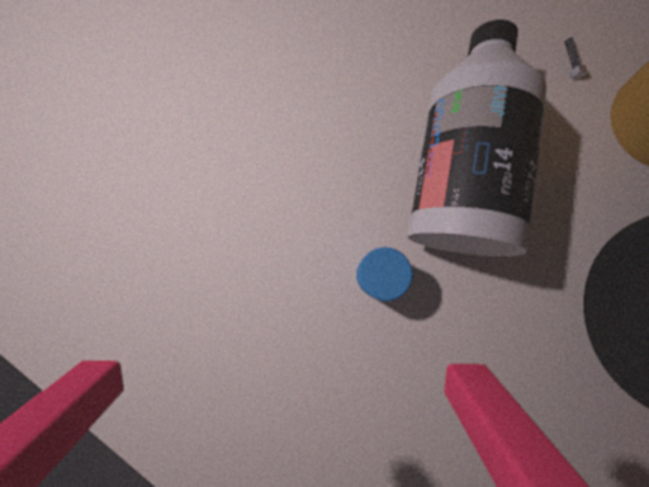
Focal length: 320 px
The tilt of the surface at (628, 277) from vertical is 6°.
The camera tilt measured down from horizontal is 82°.
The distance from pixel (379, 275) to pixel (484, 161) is 8.9 cm.
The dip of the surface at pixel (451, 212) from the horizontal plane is 32°.
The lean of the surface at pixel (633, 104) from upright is 9°.
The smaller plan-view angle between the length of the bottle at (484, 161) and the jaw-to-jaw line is 80°.
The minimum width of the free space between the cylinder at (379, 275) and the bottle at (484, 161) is 1.2 cm.
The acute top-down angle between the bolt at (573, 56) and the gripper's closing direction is 80°.
